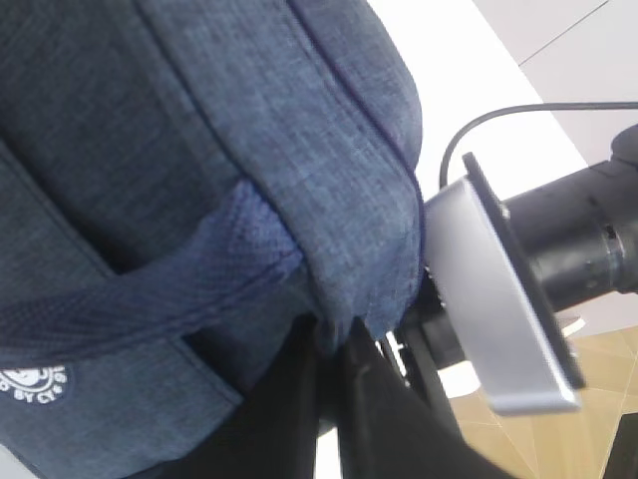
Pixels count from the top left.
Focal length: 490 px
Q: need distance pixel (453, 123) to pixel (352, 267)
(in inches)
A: About 17.4 inches
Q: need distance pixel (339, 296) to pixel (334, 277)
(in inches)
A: About 0.2 inches
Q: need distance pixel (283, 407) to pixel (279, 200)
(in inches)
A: About 1.5 inches
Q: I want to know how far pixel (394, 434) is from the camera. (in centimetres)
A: About 7.1 centimetres
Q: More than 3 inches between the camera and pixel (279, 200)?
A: Yes
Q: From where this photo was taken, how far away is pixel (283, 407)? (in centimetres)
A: About 7.9 centimetres
